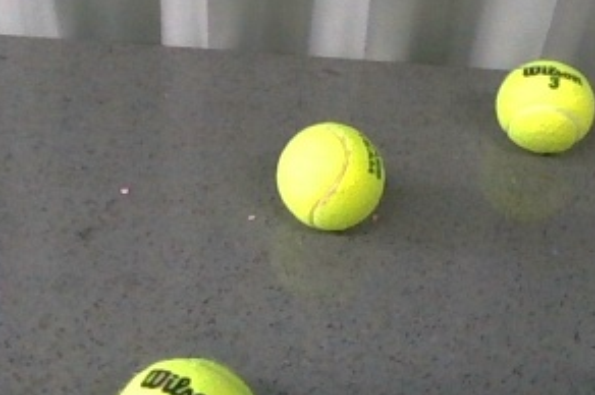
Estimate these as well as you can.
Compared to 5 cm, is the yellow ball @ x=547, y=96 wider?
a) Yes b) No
a) Yes
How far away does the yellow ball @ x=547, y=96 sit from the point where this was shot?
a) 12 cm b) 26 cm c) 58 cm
c) 58 cm
